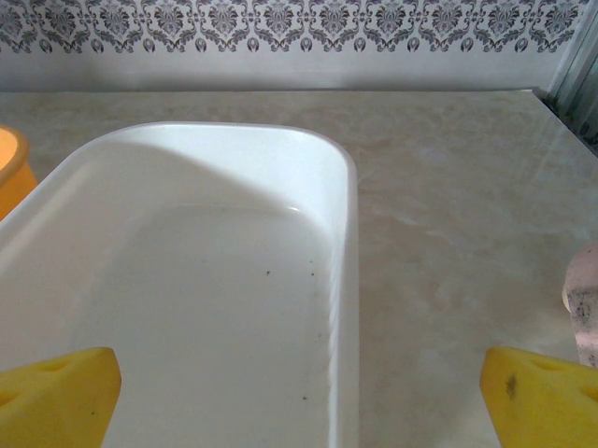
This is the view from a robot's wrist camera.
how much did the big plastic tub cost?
there's no way to tell its price from the photo.
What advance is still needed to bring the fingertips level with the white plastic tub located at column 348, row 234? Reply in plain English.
The axial distance from the jaws to the white plastic tub located at column 348, row 234 is 7.3 cm.
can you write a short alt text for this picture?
a gripper's view of a white plastic tub on a marbled surface, with a patterned border on the wall behind.
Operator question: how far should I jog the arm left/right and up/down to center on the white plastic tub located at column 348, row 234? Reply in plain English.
The planar move that aligns the end effector with the white plastic tub located at column 348, row 234 is 2.1 cm to the right and 0.1 cm up.
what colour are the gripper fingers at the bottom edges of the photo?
they're yellow.
